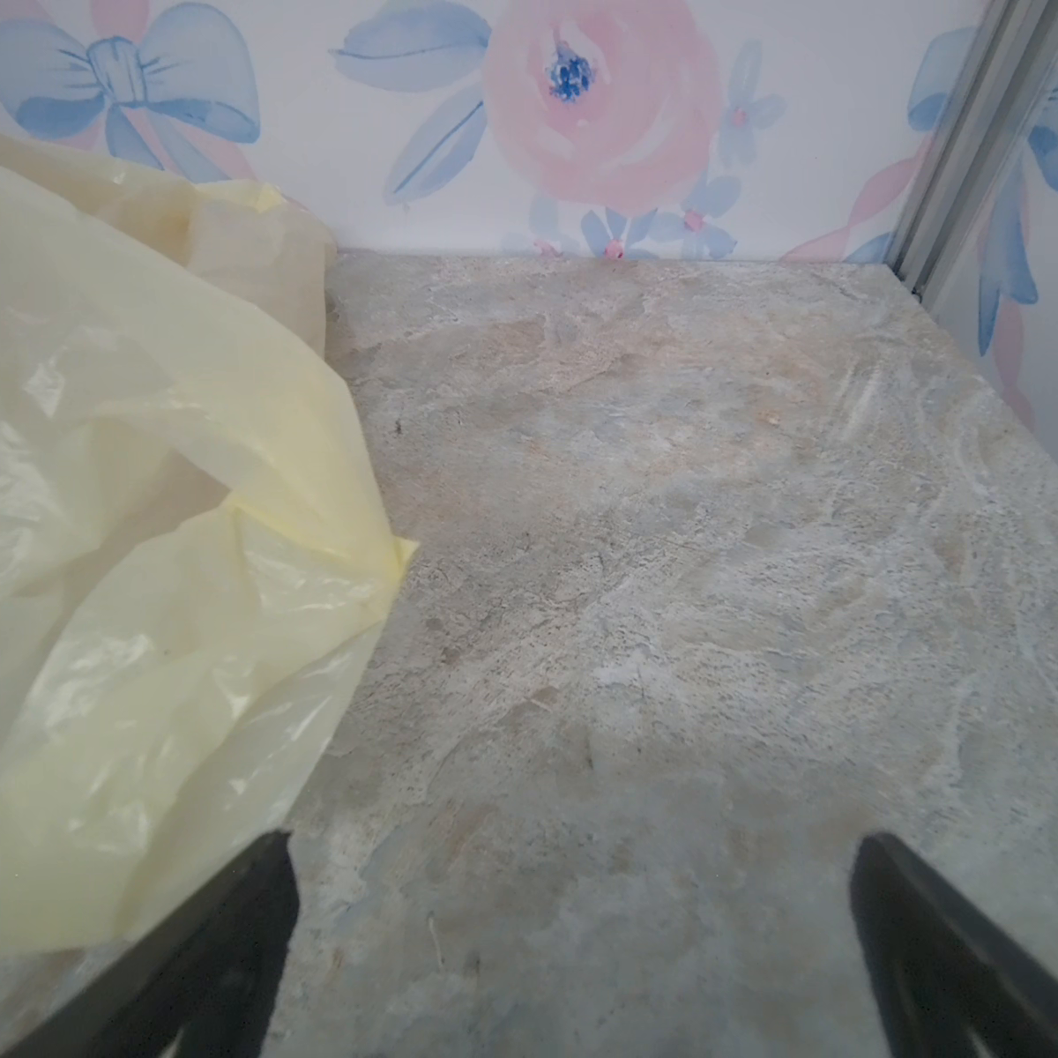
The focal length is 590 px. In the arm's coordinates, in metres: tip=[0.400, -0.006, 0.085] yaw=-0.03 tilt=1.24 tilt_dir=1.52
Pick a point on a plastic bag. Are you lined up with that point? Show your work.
Plastic bag: pixel (60, 339)
Going straight down, the gripper lands at: (569, 970)
Error right in the picture: about -0.108 m
Error up in the picture: about 0.077 m
Picture right, in the arm's axes = (cos(yaw), sin(yaw)) = (cos(-0.03), sin(-0.03)) = (1.000, -0.030)
Picture up, in the arm's axes = (-sin(yaw), cos(yaw)) = (0.030, 1.000)
Move = error right * picture right + error up * picture up = -0.108 * (1.000, -0.030) + 0.077 * (0.030, 1.000) = (-0.106, 0.080) m
Target = tip + move = (0.400, -0.006) + (-0.106, 0.080) = (0.294, 0.074) m
Length of the move = sqrt((-0.106)^2 + 0.080^2) = 0.133 m
Lined up (within 0.02 m)? 0.133 >= 0.02, so no
